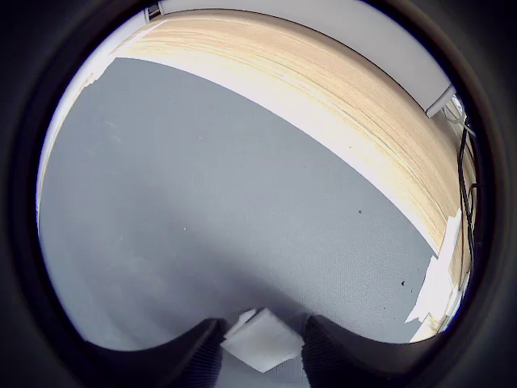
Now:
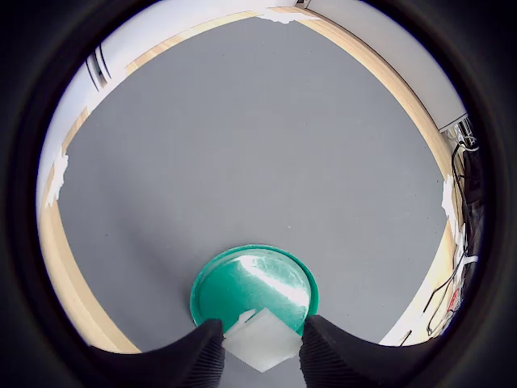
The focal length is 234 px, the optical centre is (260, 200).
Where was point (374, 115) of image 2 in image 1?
[137, 216]
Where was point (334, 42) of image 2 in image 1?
[141, 58]
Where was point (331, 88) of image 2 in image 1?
[84, 195]
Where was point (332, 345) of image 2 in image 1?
on the gripper
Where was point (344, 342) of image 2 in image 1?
on the gripper
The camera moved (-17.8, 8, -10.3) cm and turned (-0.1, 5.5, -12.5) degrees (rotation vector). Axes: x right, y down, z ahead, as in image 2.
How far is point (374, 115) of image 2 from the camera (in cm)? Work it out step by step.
Match in image 1: (137, 216)
Lens distortion: too large to triangulate
Depth by eye ≈ 18.5 cm
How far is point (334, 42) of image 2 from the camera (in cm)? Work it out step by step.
Match in image 1: (141, 58)
Lens distortion: too large to triangulate
Depth by eye ≈ 20.4 cm
